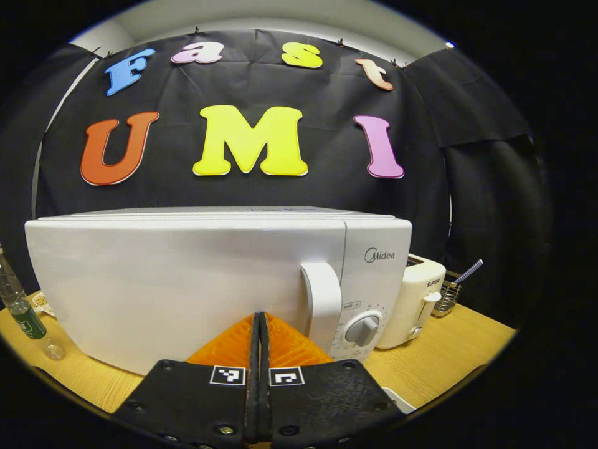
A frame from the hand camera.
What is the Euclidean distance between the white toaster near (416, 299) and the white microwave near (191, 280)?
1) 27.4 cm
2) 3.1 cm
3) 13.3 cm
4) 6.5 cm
1)
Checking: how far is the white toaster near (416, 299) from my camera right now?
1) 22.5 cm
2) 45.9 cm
1)
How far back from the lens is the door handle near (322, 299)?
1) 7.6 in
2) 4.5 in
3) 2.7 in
2)
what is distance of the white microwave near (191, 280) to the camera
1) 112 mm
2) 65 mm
1)
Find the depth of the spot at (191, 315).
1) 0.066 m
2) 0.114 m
2)
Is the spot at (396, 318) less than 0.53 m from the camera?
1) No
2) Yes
2)
